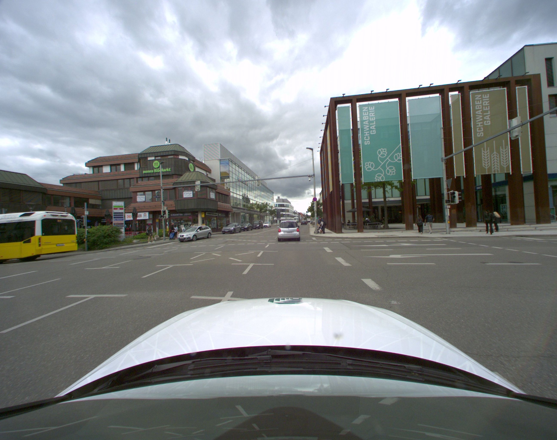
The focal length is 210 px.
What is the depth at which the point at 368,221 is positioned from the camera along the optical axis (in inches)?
1234

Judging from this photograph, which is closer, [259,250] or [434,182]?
[259,250]

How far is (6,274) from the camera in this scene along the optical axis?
8.80 meters

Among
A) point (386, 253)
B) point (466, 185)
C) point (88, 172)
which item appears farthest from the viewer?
point (88, 172)

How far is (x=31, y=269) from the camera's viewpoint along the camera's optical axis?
9847 millimetres

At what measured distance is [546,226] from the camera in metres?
16.8

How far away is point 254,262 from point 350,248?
553cm

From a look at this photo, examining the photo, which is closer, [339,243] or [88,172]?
[339,243]

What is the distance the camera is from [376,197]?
3560cm

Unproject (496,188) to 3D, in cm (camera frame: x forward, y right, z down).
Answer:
(2373, 2438, -345)

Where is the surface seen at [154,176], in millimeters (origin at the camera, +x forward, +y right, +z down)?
(36976, -22694, -7405)

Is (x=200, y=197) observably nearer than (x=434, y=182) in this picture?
Yes

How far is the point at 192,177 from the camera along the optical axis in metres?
30.1

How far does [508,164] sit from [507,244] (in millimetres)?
12974

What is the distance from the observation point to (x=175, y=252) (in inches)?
473

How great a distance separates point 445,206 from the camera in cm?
1582

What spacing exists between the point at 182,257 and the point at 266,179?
517 inches

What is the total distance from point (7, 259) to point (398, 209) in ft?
166

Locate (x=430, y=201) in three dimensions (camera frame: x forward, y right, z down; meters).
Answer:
(36.02, 25.59, -2.90)

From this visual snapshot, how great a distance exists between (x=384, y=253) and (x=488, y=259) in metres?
3.21

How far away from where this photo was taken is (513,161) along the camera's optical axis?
59.2 ft

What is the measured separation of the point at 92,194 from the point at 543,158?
58.9m

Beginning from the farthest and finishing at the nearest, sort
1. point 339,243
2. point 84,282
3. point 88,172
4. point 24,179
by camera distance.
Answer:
point 88,172 > point 24,179 > point 339,243 > point 84,282
